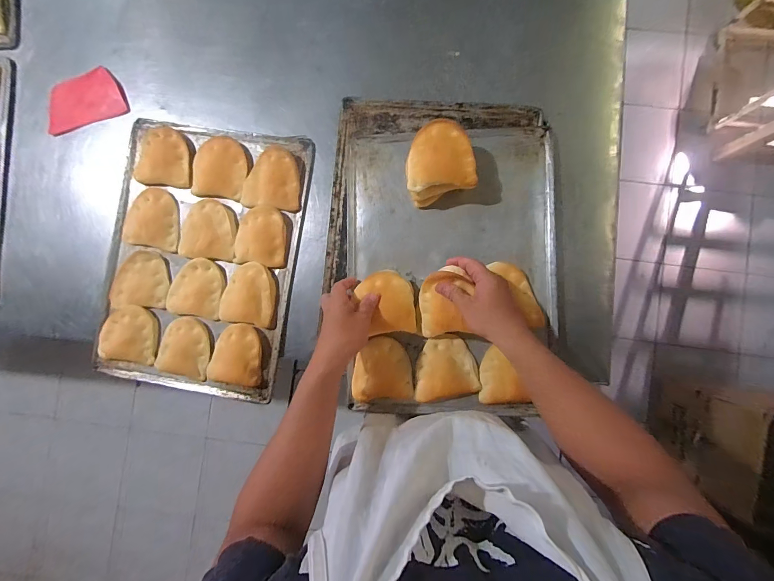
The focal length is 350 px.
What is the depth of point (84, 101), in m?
0.625
